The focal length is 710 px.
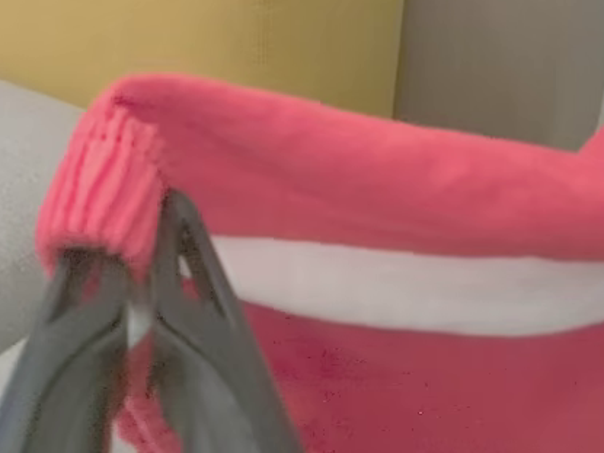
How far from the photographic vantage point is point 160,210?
91 millimetres

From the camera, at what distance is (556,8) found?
849 mm

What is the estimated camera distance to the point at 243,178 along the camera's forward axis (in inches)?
4.55

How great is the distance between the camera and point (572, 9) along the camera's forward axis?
0.843 m

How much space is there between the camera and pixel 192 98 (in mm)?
103

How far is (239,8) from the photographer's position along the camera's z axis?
0.684m

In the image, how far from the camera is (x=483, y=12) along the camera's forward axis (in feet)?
2.893

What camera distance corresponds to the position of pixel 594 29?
3.098ft

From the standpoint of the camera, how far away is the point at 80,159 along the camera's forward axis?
8.9 centimetres
